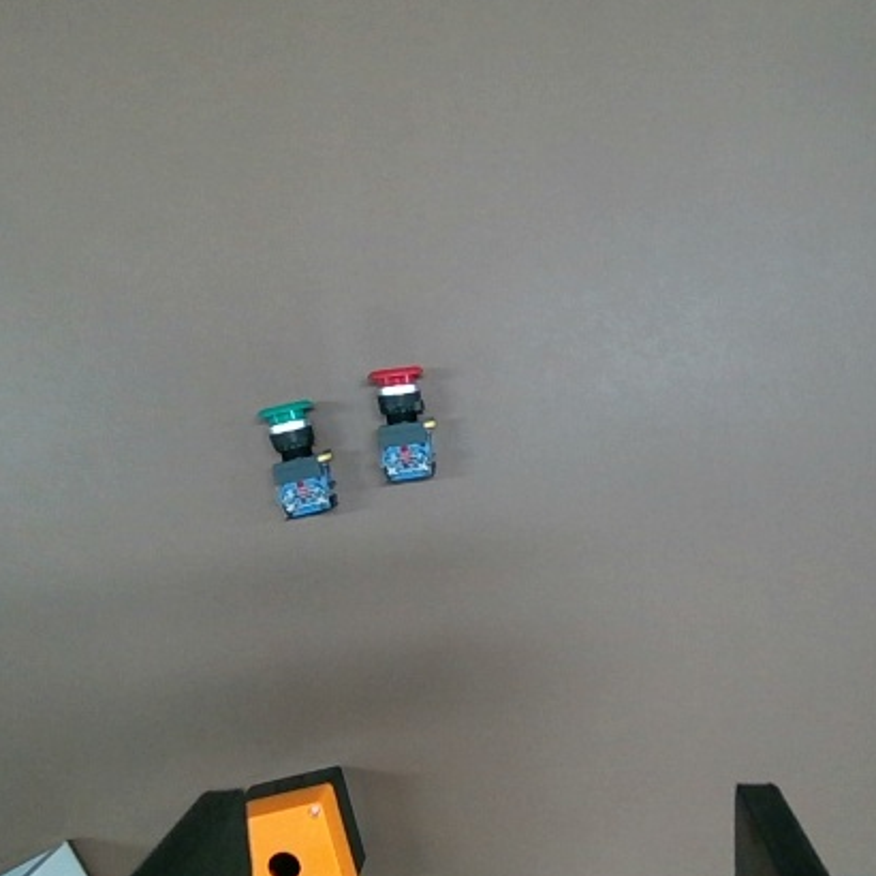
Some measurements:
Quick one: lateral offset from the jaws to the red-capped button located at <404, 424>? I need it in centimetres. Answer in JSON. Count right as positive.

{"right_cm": -8.4}

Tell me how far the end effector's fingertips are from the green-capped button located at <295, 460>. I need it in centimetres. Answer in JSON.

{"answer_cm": 44.6}

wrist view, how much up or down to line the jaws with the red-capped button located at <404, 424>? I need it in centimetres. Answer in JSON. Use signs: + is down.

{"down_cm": -6.5}

